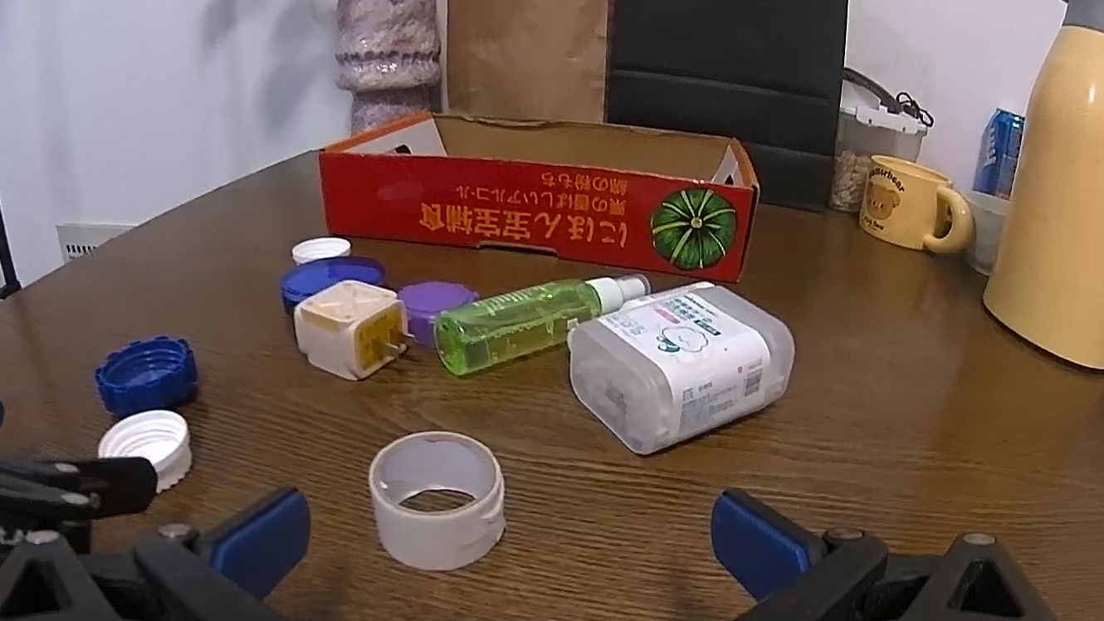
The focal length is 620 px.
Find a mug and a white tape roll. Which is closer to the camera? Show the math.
Mug: pixel (901, 211), depth ≈ 51.6 cm
White tape roll: pixel (421, 462), depth ≈ 21.8 cm
Depths: 21.8 < 51.6
Closer to the camera: white tape roll
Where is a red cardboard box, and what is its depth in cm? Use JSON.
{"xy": [583, 192], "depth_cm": 41.2}
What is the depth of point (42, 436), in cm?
24.0
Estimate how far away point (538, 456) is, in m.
0.249
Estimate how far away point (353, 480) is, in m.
0.232
